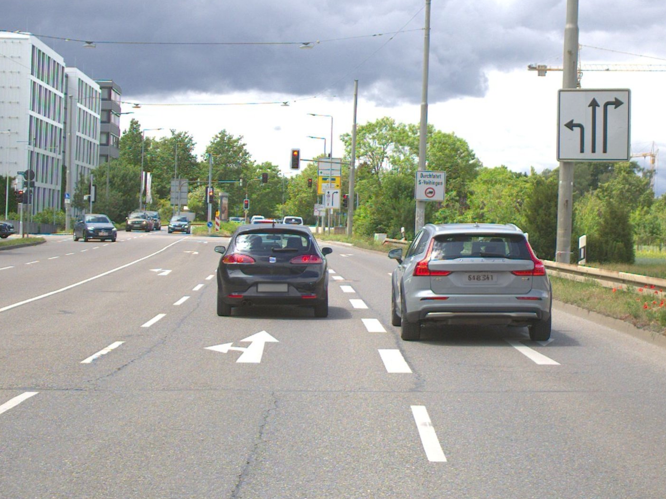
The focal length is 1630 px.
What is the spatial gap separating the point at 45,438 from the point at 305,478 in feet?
7.68

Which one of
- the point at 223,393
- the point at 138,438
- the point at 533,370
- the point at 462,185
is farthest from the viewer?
the point at 462,185

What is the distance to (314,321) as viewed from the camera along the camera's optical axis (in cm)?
2418

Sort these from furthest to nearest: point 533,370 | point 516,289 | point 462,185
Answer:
point 462,185 > point 516,289 > point 533,370

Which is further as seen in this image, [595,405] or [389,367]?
[389,367]

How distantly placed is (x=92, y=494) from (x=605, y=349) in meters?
11.5

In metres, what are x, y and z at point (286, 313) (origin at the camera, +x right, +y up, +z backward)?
(-0.75, -1.02, -26.02)

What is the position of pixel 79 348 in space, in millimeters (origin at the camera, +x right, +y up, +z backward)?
(-2908, -1134, -18655)

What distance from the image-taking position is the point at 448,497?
898 centimetres

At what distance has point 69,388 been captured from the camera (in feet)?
47.5

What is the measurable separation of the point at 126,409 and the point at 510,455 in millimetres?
3581

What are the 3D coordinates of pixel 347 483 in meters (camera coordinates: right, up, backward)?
(0.08, -1.36, -9.51)

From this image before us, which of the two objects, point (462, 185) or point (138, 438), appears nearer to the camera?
point (138, 438)

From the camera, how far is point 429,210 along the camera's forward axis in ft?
238

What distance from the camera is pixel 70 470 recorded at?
980 cm

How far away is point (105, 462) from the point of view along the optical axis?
33.2 ft

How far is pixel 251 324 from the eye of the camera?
23.6 metres

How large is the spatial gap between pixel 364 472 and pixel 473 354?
903cm

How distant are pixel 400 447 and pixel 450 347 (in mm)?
8495

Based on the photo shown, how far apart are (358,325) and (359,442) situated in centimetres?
1236

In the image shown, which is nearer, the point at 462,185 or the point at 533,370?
the point at 533,370

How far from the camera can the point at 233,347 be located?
62.8ft

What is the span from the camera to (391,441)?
37.0ft
